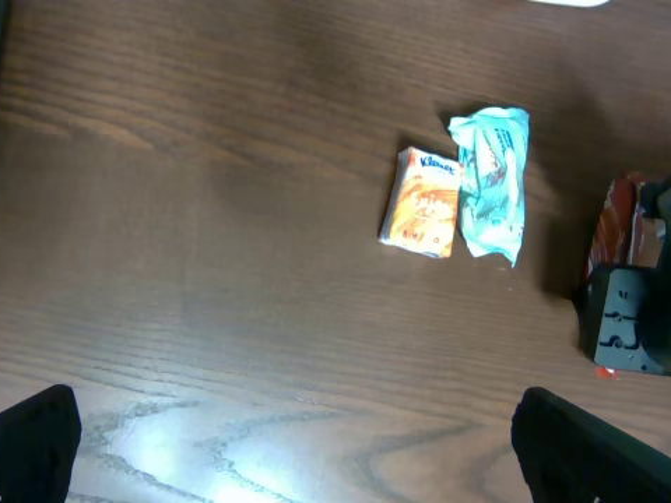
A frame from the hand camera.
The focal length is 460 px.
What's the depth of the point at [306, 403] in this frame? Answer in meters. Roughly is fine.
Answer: 0.35 meters.
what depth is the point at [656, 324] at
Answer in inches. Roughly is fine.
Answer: 11 inches.
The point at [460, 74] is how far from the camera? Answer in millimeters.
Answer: 390 millimeters.
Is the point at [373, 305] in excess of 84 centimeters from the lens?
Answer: No.
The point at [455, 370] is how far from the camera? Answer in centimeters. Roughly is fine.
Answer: 37 centimeters.
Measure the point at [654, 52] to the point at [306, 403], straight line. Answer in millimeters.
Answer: 438 millimeters.
